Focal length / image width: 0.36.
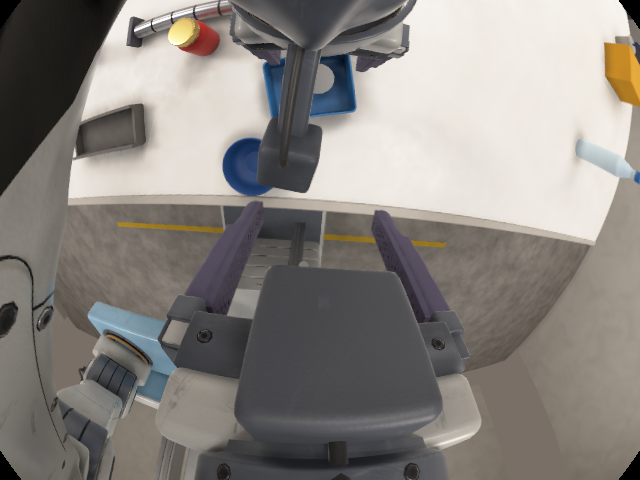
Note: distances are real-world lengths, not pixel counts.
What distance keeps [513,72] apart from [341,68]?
0.414 meters

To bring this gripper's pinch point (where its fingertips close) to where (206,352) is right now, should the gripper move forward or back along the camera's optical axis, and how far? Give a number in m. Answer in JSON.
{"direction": "back", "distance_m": 0.117}

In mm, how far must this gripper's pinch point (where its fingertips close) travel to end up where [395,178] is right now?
340

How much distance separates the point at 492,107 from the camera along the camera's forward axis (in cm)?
34.9

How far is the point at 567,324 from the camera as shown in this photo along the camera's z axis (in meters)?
1.849

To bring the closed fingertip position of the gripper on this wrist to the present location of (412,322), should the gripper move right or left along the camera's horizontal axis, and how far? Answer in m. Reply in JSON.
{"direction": "right", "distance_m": 0.018}

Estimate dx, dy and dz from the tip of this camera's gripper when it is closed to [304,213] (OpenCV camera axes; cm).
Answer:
(-7.7, -11.5, 98.2)

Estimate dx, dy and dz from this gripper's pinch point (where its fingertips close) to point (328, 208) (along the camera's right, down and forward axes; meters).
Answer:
(0.019, -0.048, 0.312)

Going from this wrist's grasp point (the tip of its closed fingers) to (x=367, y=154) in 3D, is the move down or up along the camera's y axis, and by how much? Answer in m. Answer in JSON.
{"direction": "up", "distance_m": 0.149}

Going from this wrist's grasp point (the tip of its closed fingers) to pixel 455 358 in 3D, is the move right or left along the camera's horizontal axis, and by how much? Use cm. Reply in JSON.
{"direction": "right", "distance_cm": 4.0}

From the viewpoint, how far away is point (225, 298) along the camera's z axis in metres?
0.090

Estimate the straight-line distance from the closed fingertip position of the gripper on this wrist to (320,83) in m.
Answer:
0.292

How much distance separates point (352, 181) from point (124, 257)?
2173 mm

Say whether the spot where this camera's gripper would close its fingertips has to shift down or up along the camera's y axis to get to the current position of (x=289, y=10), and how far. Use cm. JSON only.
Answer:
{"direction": "up", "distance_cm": 3.3}

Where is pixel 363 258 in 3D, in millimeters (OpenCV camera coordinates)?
(302, 129, 1583)

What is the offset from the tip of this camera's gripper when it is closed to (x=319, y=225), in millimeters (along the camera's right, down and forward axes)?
(-2, -57, 1020)

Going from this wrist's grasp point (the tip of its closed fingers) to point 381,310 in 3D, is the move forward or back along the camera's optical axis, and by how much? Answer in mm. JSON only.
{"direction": "back", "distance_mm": 127}

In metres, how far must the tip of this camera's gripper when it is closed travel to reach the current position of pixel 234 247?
0.075

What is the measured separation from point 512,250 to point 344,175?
2.058m

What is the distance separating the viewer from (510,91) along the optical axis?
32.0 cm
